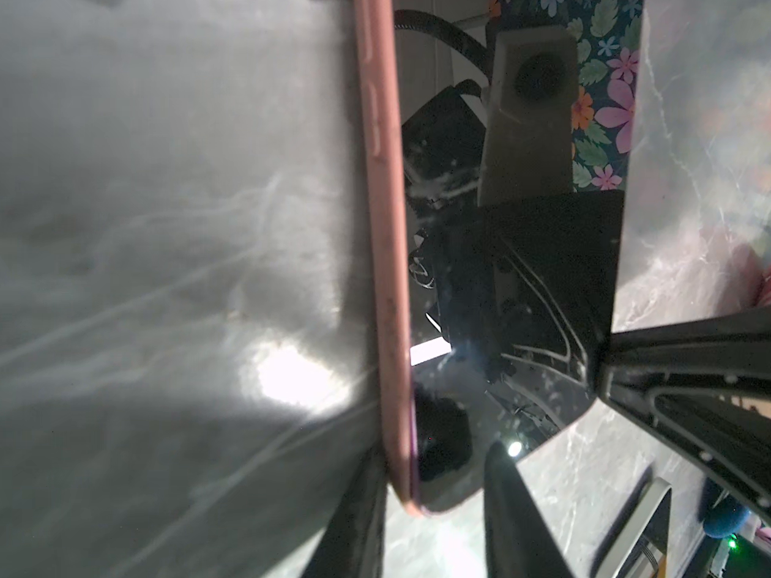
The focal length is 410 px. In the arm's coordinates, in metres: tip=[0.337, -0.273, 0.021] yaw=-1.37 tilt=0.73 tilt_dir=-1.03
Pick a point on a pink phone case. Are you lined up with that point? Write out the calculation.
Pink phone case: pixel (391, 371)
Going straight down, the gripper lands at: (429, 464)
Error right in the image ≈ -0.007 m
Error up in the image ≈ 0.024 m
Image right, in the arm's axes = (cos(yaw), sin(yaw)) = (cos(-1.37), sin(-1.37)) = (0.199, -0.980)
Image up, in the arm's axes = (-sin(yaw), cos(yaw)) = (0.980, 0.199)
Move = error right · image right + error up · image up = -0.007 · (0.199, -0.980) + 0.024 · (0.980, 0.199) = (0.022, 0.012) m
New position = tip + move = (0.337, -0.273) + (0.022, 0.012) = (0.359, -0.261) m
Length of the move = √(0.022² + 0.012²) = 0.025 m
Lined up (within 0.02 m)? 0.025 ≥ 0.02, so no
